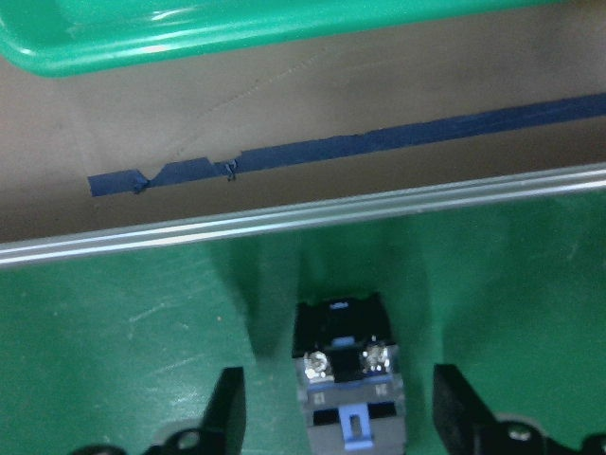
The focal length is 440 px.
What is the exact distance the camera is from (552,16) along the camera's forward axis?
18.4cm

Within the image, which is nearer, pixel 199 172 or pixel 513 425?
pixel 513 425

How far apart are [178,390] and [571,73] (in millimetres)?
209

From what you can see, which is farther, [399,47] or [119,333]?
[399,47]

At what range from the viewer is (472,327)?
15.4 cm

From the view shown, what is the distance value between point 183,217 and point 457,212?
0.431 feet

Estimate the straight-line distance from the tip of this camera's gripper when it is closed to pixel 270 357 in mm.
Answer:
26

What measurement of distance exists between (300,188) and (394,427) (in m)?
0.110

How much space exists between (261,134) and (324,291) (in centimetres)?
8.6

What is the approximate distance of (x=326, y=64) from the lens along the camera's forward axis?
0.192 meters

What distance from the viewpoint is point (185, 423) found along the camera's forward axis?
169 millimetres

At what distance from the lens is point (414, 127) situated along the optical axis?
20.0 cm

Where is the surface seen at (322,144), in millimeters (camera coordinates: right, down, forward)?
(8, -38, 203)

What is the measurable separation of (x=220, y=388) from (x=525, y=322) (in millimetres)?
106

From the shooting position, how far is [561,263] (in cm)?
14.6

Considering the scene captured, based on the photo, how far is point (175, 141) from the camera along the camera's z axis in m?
0.204

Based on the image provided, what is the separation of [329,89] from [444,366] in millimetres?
123

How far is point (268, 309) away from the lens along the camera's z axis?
0.155 meters

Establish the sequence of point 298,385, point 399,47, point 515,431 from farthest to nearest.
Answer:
point 399,47
point 298,385
point 515,431

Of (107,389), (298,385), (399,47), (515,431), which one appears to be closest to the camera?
(515,431)

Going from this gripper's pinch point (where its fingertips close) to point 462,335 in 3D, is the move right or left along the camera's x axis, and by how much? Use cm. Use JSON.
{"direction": "right", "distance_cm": 4.4}

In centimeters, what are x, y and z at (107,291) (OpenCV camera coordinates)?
(-6.9, 2.2, 15.4)

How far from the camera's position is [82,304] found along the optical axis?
15.6 cm

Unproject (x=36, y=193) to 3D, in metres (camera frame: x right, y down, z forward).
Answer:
(-0.130, -0.016, 0.213)

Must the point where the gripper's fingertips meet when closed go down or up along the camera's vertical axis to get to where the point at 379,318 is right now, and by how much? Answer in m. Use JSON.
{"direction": "up", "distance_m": 0.028}

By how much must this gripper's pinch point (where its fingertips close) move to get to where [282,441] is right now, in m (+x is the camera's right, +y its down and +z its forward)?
(-0.020, 0.025, 0.010)

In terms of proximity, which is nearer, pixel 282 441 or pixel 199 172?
pixel 282 441
